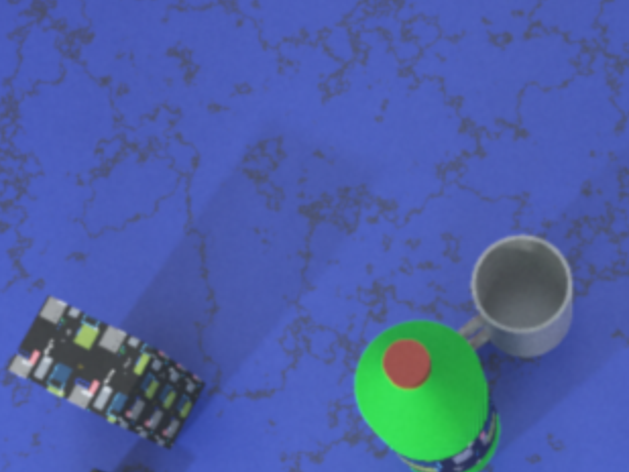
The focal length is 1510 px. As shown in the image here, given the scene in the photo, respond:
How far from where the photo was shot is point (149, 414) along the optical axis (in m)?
1.20

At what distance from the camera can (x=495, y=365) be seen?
126.1 centimetres

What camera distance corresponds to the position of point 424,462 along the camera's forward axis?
111.2cm

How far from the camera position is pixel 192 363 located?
4.283ft

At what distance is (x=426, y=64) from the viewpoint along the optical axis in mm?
1342

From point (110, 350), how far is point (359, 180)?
11.45 inches

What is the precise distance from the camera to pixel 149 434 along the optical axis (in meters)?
1.22

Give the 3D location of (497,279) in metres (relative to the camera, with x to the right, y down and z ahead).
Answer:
(0.155, 0.037, 1.275)

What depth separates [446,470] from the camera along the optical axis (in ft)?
3.82

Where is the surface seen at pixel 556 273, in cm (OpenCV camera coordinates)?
(20.0, 3.1, 123.7)

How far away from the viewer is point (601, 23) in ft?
4.35
